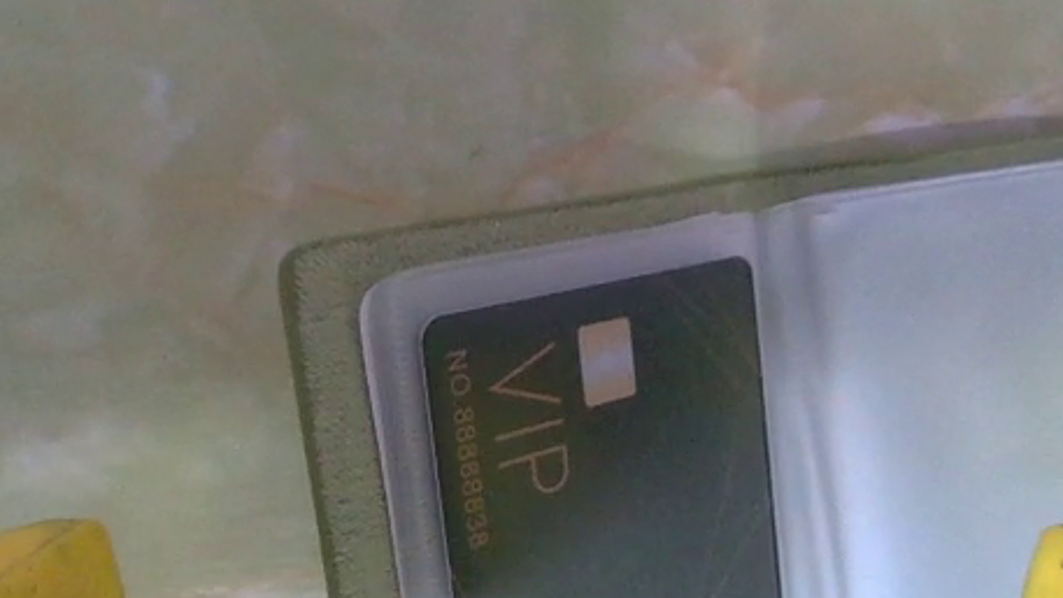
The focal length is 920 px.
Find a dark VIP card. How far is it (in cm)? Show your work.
Position in the image: (596, 413)
Endpoints: (450, 549), (770, 520)
Size in pixels = sqrt((770 - 450)^2 + (549 - 520)^2) = 321 px
True size ≈ 4.9 cm
Distance = focal length * true size / size in pixels = 920 * 4.9 / 321 = 14.0 cm
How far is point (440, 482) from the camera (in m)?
0.127
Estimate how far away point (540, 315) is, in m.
0.127
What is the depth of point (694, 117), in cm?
15.3
